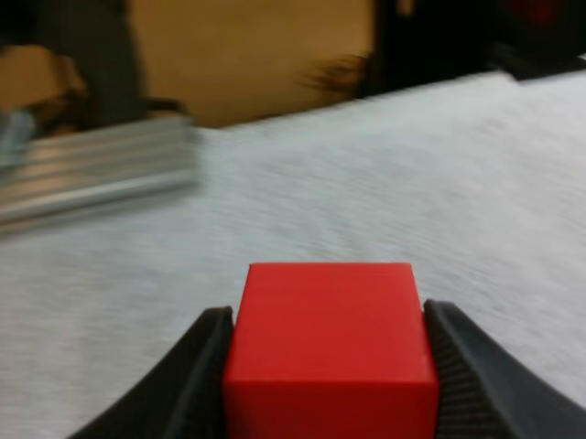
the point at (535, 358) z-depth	21.4 cm
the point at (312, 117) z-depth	37.2 cm
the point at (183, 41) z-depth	172.1 cm
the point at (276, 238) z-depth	28.1 cm
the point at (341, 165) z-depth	32.5 cm
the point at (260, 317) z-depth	12.2 cm
